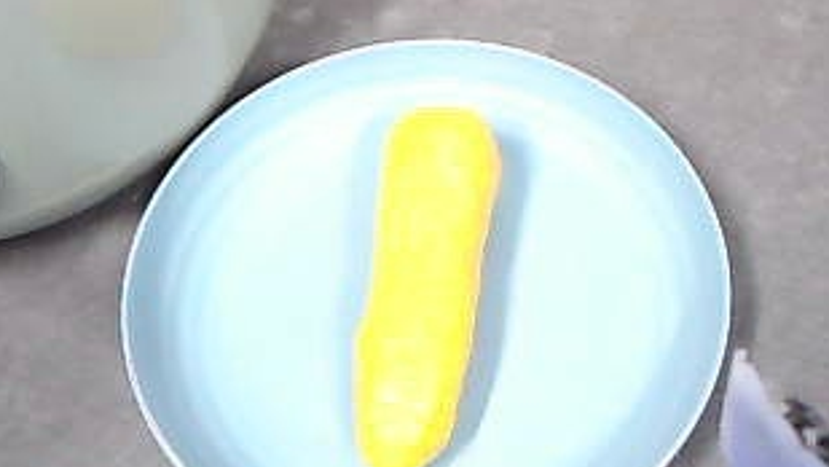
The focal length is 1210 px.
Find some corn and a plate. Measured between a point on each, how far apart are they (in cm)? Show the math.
Corn: pixel (425, 283), depth ~ 38.3 cm
Plate: pixel (599, 242), depth ~ 41.6 cm
Offset across the image ~ 6.3 cm
Depth offset = 41.6 - 38.3 = 3.3 cm
Distance = sqrt(offset across the image**2 + depth offset**2) = sqrt(6.3**2 + 3.3**2) = 7.1 cm
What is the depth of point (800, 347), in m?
0.390
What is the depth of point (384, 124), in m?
0.451
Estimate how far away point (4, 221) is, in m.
0.415
